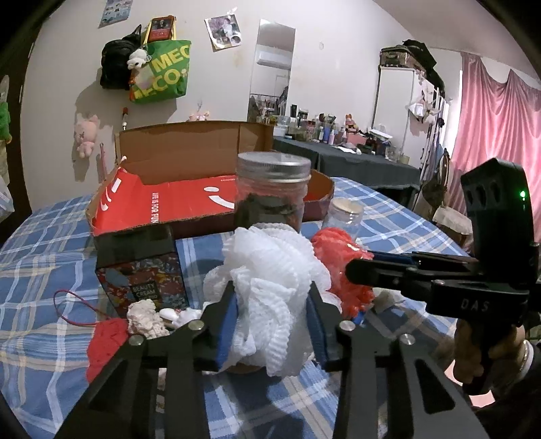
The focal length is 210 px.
3D distance between pixel x=431, y=195 and pixel x=189, y=115 = 223.3 centimetres
pixel x=175, y=324 distance from pixel x=156, y=269 = 4.2 centimetres
lens-to-pixel x=171, y=202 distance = 33.9 centimetres
pixel x=190, y=137/pixel x=431, y=195 closer to camera = pixel x=190, y=137
sensor-to-pixel x=156, y=269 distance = 13.3 centimetres
closer one (pixel x=363, y=150, pixel x=175, y=324) = pixel x=175, y=324
pixel x=189, y=115 depth (from camera) = 107.8 centimetres
